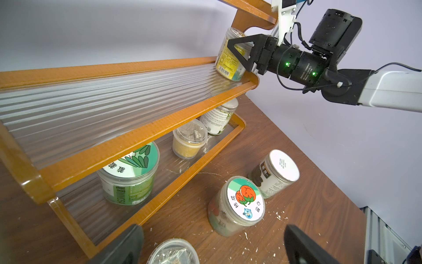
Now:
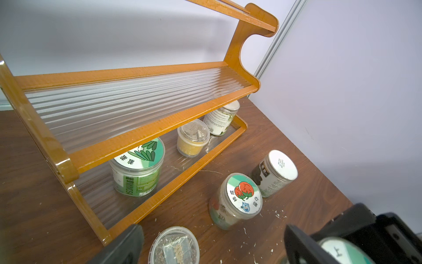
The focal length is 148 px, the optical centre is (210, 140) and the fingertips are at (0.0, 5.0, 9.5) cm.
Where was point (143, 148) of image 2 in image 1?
[135, 153]
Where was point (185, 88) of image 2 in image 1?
[180, 85]
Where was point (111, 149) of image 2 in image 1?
[95, 160]
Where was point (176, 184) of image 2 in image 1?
[173, 189]
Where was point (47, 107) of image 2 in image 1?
[16, 110]
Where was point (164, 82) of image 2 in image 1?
[157, 79]
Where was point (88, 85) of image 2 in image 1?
[68, 84]
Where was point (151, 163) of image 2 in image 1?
[145, 170]
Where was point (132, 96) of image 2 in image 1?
[121, 96]
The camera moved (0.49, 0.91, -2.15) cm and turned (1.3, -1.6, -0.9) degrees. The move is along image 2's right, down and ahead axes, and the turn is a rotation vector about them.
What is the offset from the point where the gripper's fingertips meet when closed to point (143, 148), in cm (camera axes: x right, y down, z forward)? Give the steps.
Match in image 1: (135, 153)
Lens distortion: small
Corrected for the turn = (135, 153) rotated by (-1.3, 1.6, 0.9) degrees = (140, 155)
Shift in y = 155 - 148 = 7 px, too small to triangulate
Depth ≈ 24.2 cm
Right of the camera ≈ -11.1 cm
Down from the camera ≈ 1.2 cm
From the fingertips = (right, down, depth) - fingertips = (-11.1, 1.2, 24.2) - (0.0, 5.0, 9.5) = (-11.1, -3.8, 14.7) cm
If I closed now, would that point be between the fingertips? no
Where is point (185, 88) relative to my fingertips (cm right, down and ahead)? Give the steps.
Match in image 1: (180, 85)
Lens distortion: small
Corrected for the turn = (180, 85) rotated by (-1.3, 1.6, 0.9) degrees = (185, 89)
Shift in y = 89 - 88 = 1 px, too small to triangulate
Depth ≈ 30.0 cm
Right of the camera ≈ -5.1 cm
Down from the camera ≈ -9.9 cm
From the fingertips = (right, down, depth) - fingertips = (-5.1, -9.9, 30.0) - (0.0, 5.0, 9.5) = (-5.1, -14.9, 20.5) cm
If I closed now, would that point be between the fingertips? no
